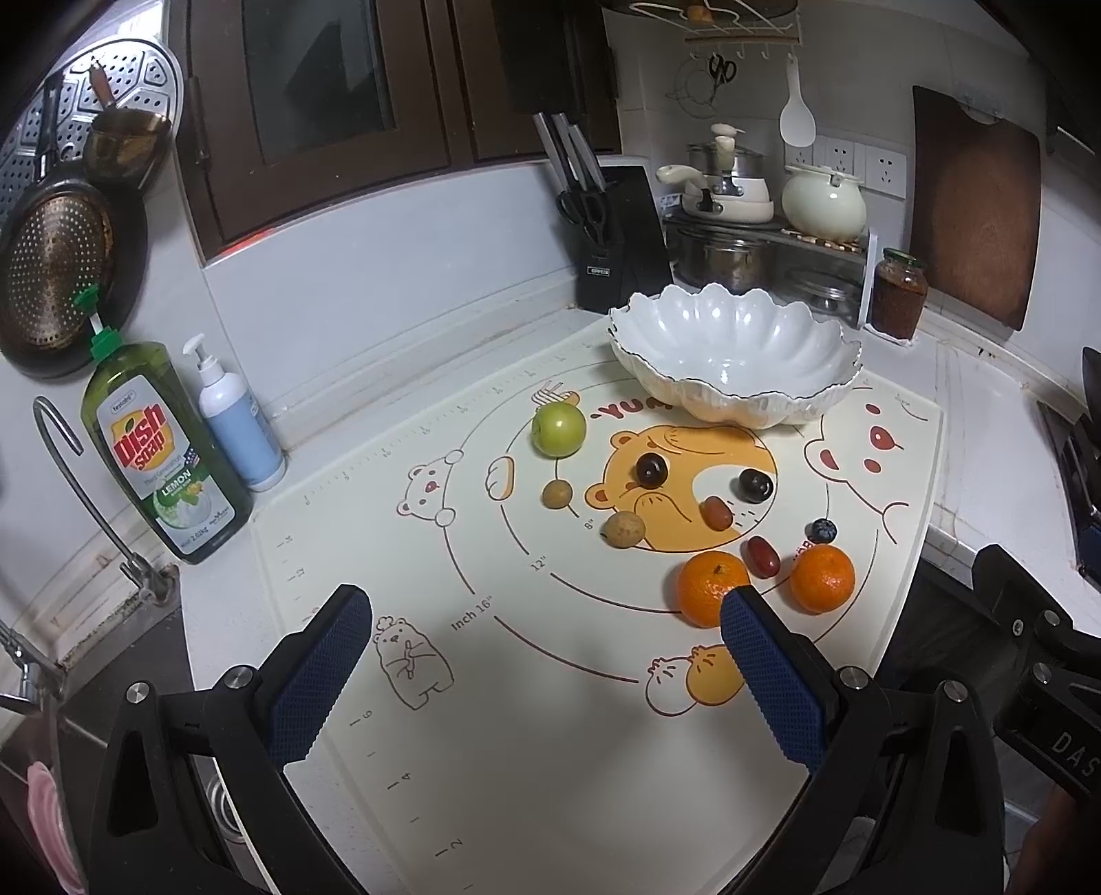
If the knife block seen at (632, 262) and the dish soap bottle seen at (212, 511) were slid sideways until both sat on one line of sight from the camera, which would be hidden behind the other, the dish soap bottle seen at (212, 511) or the knife block seen at (632, 262)? Answer: The knife block
Going sideways from the left border of the picture to the green apple seen at (559, 427), would the path cross the dish soap bottle seen at (212, 511)'s horizontal position? Answer: Yes
To drag a selection box from the center of the green apple seen at (559, 427) to the center of the knife block seen at (632, 262) in top-origin pixel coordinates, would the y displacement be positive or negative? Answer: Negative
A laser rangefinder at the camera fires one pulse that strikes both the dish soap bottle seen at (212, 511) and the knife block seen at (632, 262). Does the reflection off the dish soap bottle seen at (212, 511) come back later? Answer: No
